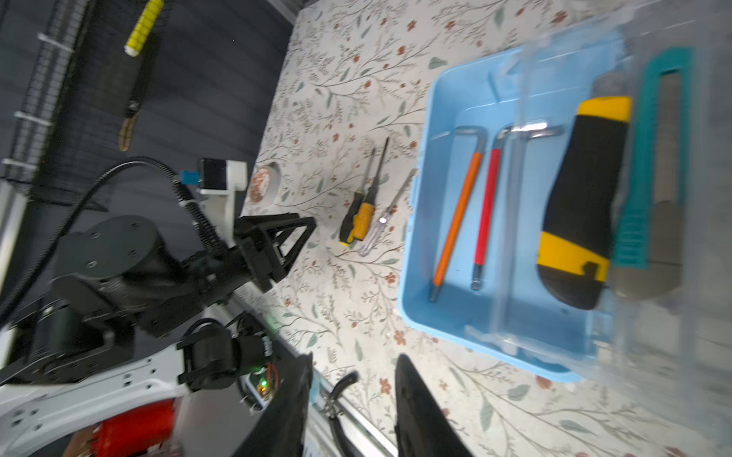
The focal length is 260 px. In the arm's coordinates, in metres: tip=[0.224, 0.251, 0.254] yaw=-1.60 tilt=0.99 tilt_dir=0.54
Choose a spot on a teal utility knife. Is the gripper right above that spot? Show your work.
Teal utility knife: at (650, 158)
Where the gripper would land: (476, 335)
Error right in the image: about 0.125 m
Error up in the image: about 0.106 m
Image right, in the arm's axes = (cos(yaw), sin(yaw)) = (cos(-1.60), sin(-1.60)) = (-0.029, -1.000)
Image up, in the arm's axes = (-sin(yaw), cos(yaw)) = (1.000, -0.029)
Move = error right * image right + error up * image up = 0.125 * (-0.029, -1.000) + 0.106 * (1.000, -0.029) = (0.102, -0.128) m
Goal = tip + move = (0.224, 0.251) + (0.102, -0.128) = (0.326, 0.123) m
Distance to move = sqrt(0.102^2 + (-0.128)^2) = 0.164 m
Lined up (within 0.02 m)? 0.164 >= 0.02, so no
